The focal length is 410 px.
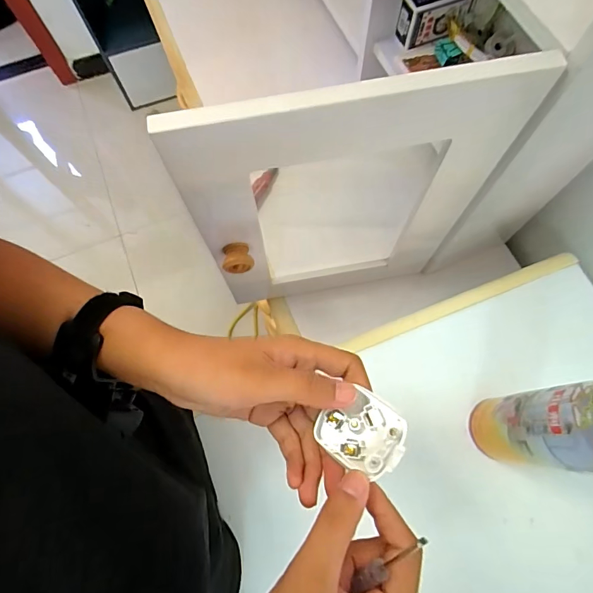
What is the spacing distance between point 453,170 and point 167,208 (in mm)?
2017

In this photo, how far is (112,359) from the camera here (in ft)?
0.885

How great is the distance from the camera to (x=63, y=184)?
82.77 inches

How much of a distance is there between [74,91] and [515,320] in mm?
1904

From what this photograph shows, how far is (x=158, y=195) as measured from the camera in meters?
2.147

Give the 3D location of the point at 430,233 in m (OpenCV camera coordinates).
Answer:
(0.171, -0.080, 0.530)

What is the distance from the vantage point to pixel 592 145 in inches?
16.83

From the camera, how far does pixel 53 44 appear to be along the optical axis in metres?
1.462

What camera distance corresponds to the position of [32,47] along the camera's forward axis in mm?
1628

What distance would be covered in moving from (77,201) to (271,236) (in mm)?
1859

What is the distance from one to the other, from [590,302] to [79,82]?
1901 millimetres

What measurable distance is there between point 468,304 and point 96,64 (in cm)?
166.0

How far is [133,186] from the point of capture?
212.2cm

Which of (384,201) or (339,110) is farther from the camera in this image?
(384,201)

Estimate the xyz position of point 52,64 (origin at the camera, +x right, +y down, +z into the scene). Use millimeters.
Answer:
(-913, -868, 1508)

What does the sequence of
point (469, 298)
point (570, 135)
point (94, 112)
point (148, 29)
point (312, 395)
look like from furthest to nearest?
point (94, 112), point (148, 29), point (469, 298), point (570, 135), point (312, 395)

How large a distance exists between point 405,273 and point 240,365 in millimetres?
472

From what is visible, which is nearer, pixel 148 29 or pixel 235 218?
pixel 235 218

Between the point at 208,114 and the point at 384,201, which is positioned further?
the point at 384,201

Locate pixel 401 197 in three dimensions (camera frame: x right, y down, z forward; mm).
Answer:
(160, -151, 630)

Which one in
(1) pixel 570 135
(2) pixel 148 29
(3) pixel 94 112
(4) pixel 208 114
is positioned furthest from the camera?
(3) pixel 94 112

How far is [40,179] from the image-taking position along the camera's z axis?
2.053 metres

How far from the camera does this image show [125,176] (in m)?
2.072
